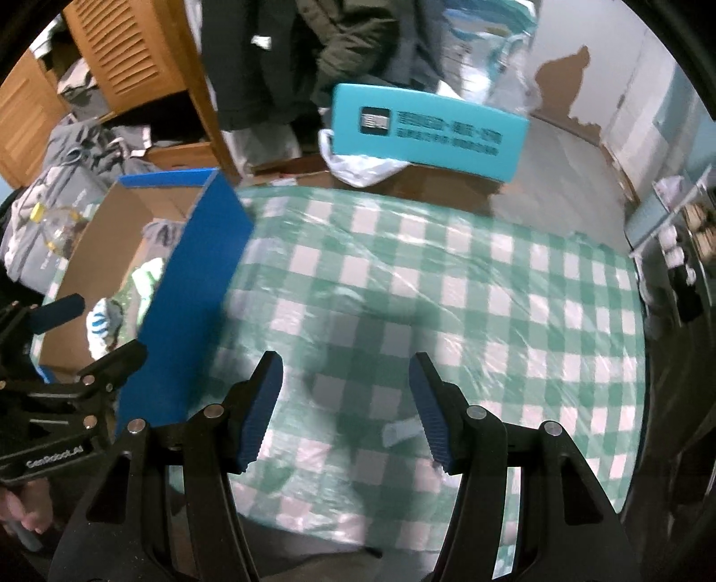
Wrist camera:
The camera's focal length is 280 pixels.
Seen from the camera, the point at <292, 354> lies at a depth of 11.0 inches.
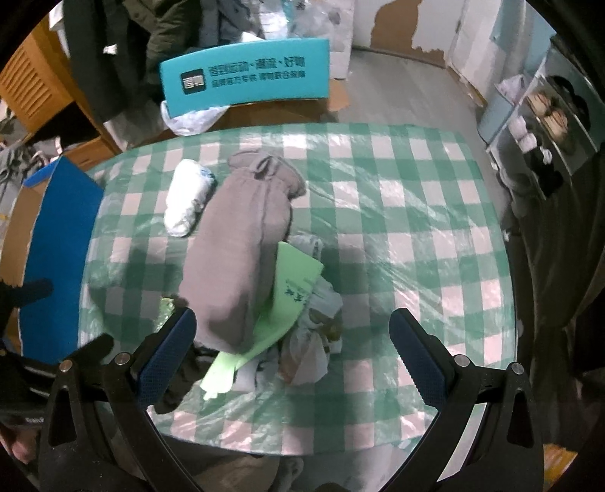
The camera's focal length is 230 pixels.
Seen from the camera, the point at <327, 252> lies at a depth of 10.1 inches.
